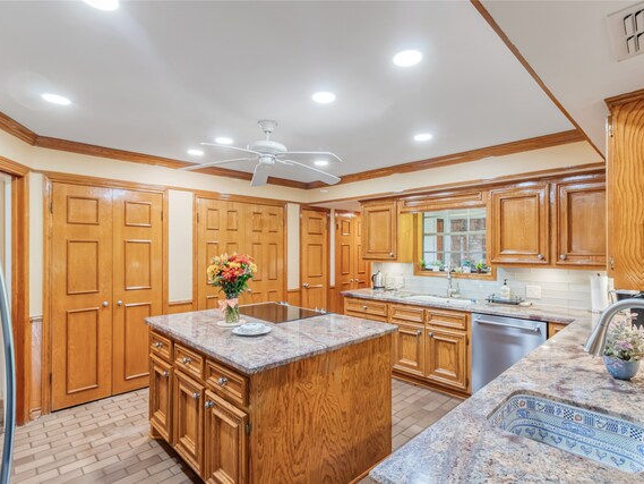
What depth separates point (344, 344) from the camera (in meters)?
2.09

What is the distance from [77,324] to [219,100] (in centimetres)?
263

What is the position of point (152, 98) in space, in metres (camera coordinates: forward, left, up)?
(2.34, 1.13, 0.96)

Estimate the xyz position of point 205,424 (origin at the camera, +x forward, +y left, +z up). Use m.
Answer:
(2.09, 0.69, -1.08)

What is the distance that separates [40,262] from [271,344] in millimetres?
2573

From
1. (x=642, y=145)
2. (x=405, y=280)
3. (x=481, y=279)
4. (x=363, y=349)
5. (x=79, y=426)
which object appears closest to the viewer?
(x=642, y=145)

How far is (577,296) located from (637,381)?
6.49ft

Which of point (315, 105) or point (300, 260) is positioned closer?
point (315, 105)

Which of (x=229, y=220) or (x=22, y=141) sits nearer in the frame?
(x=22, y=141)

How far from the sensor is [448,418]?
1.20 metres

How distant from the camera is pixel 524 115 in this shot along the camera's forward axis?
8.35ft

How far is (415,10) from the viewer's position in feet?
4.69

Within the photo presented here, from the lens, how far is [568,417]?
132 cm

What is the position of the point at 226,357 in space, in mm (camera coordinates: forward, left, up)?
(1847, 499, -608)

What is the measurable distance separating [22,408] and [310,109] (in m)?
3.49

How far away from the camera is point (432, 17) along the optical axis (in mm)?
1468

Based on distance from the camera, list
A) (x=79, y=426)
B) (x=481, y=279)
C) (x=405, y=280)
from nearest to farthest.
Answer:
(x=79, y=426), (x=481, y=279), (x=405, y=280)

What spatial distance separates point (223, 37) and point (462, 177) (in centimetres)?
284

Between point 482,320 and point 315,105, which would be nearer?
point 315,105

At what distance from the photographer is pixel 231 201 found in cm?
453

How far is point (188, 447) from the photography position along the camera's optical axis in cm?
226

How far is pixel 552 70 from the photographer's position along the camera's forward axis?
4.36 feet

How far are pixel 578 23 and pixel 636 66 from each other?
40cm
